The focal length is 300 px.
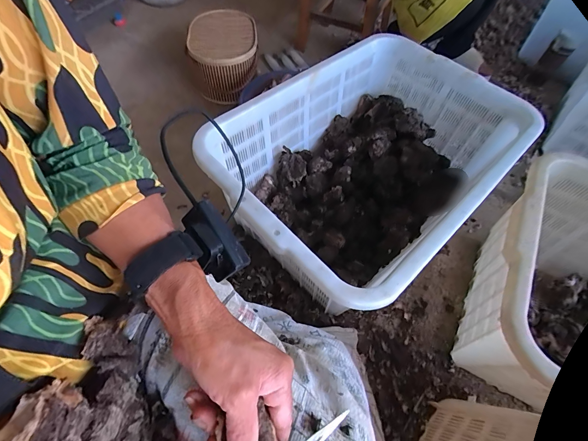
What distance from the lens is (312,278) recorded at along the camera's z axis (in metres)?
0.443

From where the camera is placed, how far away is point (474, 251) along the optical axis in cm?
76.7

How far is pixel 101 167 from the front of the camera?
0.229 meters

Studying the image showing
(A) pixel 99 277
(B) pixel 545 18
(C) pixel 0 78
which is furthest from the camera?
(B) pixel 545 18

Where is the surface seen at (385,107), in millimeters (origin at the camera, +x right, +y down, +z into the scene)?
(253, -312, 839)

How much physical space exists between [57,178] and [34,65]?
78 mm

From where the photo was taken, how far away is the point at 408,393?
61.1cm

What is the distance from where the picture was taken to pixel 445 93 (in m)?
0.756

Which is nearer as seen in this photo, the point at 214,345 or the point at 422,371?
the point at 214,345

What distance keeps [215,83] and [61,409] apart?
36.32 inches

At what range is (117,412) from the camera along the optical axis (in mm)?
215

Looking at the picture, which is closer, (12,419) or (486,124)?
(12,419)

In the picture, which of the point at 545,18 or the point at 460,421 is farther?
the point at 545,18

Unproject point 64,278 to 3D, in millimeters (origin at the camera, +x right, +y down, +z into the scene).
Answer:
(-171, 43, 227)

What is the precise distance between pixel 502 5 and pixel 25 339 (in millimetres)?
1773

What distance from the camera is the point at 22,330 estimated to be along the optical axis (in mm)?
200

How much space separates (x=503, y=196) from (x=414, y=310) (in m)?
0.471

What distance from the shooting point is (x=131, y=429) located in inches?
9.52

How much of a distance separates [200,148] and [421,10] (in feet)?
2.394

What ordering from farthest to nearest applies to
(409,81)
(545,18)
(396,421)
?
(545,18) > (409,81) > (396,421)

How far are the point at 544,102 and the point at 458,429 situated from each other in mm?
1312

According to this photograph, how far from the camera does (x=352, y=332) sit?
668 mm

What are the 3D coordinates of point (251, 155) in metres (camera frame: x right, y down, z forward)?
(-0.096, -0.148, 0.688)
